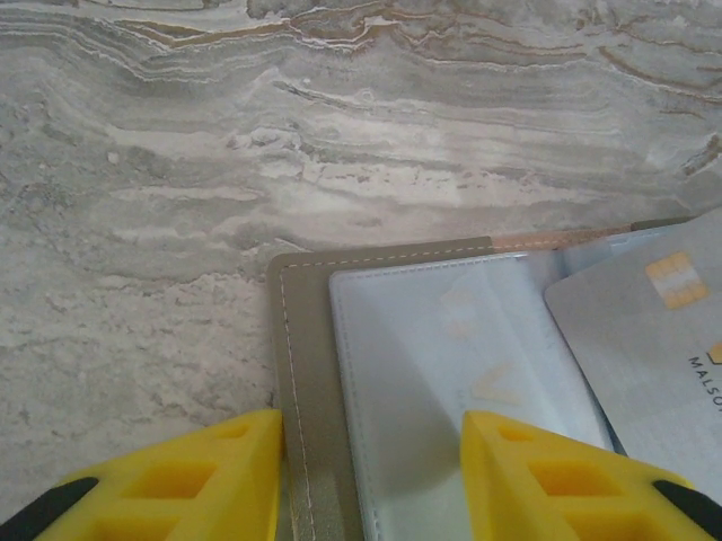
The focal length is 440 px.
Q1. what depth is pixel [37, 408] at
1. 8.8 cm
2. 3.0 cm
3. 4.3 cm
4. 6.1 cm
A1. 1. 8.8 cm

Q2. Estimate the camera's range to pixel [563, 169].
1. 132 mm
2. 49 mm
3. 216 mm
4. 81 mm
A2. 1. 132 mm

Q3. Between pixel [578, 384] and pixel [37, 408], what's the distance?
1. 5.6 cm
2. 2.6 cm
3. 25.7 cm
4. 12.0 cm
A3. 4. 12.0 cm

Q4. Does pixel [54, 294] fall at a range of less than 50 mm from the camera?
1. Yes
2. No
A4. 2. No

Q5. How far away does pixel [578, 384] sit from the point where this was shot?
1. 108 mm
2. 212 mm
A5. 1. 108 mm

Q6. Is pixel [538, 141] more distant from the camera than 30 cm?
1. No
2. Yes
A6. 1. No

